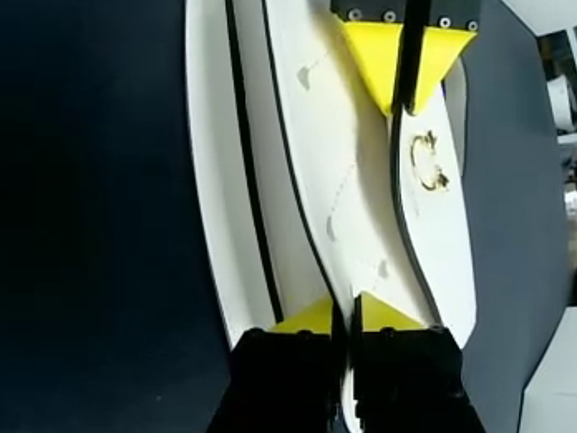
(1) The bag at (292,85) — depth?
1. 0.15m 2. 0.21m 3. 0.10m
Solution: 3.
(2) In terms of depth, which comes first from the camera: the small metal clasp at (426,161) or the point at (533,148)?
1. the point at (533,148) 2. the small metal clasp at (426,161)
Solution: 2.
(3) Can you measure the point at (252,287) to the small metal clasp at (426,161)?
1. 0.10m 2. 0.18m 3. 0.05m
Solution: 1.
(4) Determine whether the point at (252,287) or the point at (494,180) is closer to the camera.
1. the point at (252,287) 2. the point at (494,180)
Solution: 1.
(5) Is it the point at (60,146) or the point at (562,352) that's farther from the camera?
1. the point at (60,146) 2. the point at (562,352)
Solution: 2.
